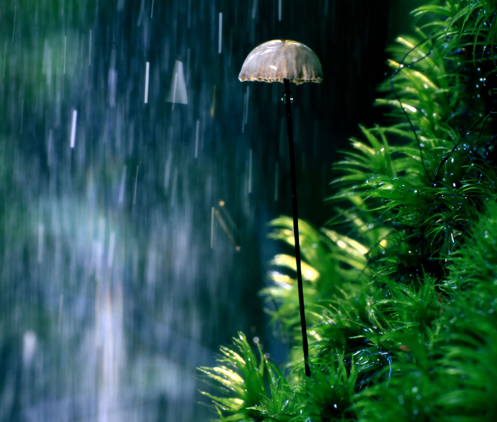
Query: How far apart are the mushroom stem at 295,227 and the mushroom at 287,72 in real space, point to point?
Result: About 2.7 centimeters, straight-line.
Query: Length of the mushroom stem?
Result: That's around 5.2 centimeters.
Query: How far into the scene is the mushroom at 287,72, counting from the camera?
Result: It's roughly 7.3 centimeters from the lens.
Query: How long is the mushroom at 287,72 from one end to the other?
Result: 5.8 centimeters end to end.
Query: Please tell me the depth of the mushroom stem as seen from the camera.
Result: 7.5 centimeters or so.
